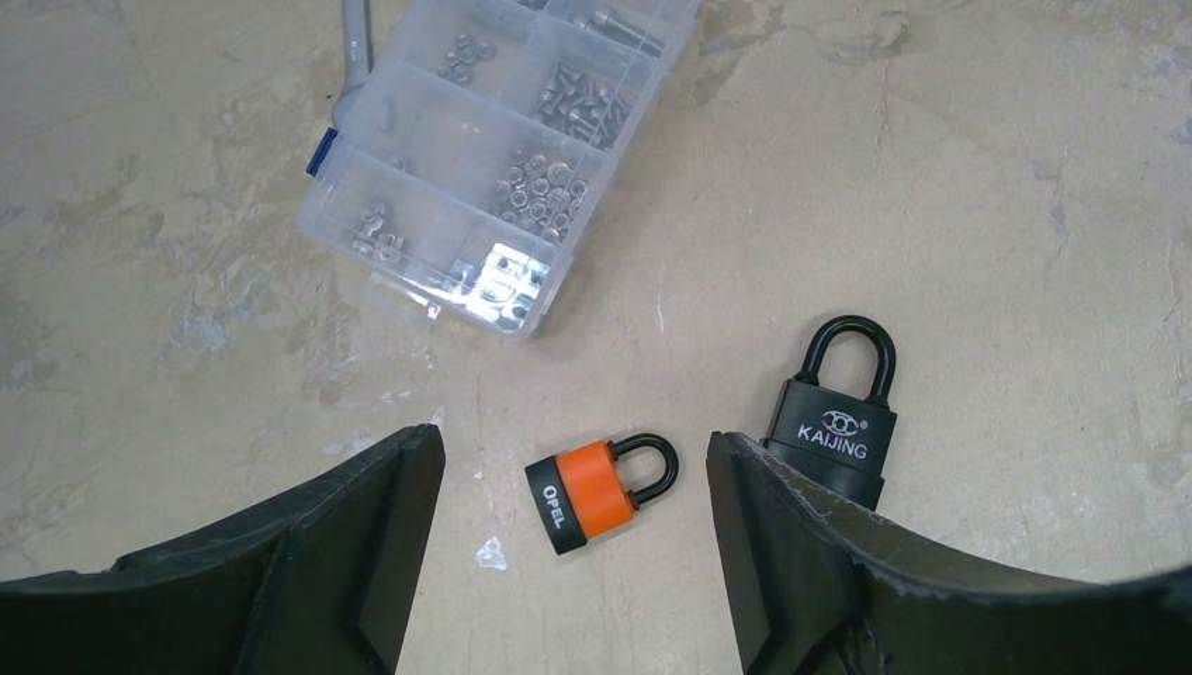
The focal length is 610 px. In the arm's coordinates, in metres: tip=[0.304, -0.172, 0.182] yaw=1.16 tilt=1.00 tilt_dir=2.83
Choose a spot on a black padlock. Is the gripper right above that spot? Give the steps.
Black padlock: at (830, 435)
Where the gripper would land: (633, 439)
Gap right in the image ≈ 0.092 m
Gap up in the image ≈ 0.002 m
Image right, in the arm's axes = (cos(yaw), sin(yaw)) = (cos(1.16), sin(1.16)) = (0.399, 0.917)
Image up, in the arm's axes = (-sin(yaw), cos(yaw)) = (-0.917, 0.399)
Move = gap right × image right + gap up × image up = 0.092 × (0.399, 0.917) + 0.002 × (-0.917, 0.399) = (0.035, 0.085) m
Goal = tip + move = (0.304, -0.172) + (0.035, 0.085) = (0.339, -0.087) m
Distance to move = √(0.035² + 0.085²) = 0.092 m
Lined up (within 0.02 m)? 0.092 ≥ 0.02, so no
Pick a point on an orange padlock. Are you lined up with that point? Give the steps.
Orange padlock: at (585, 505)
Where the gripper would land: (633, 439)
Gap right in the image ≈ -0.021 m
Gap up in the image ≈ -0.031 m
Image right, in the arm's axes = (cos(yaw), sin(yaw)) = (cos(1.16), sin(1.16)) = (0.399, 0.917)
Image up, in the arm's axes = (-sin(yaw), cos(yaw)) = (-0.917, 0.399)
Move = gap right × image right + gap up × image up = -0.021 × (0.399, 0.917) + (-0.031) × (-0.917, 0.399) = (0.020, -0.032) m
Goal = tip + move = (0.304, -0.172) + (0.020, -0.032) = (0.324, -0.204) m
Distance to move = √(0.020² + (-0.032)²) = 0.038 m
Lined up (within 0.02 m)? 0.038 ≥ 0.02, so no
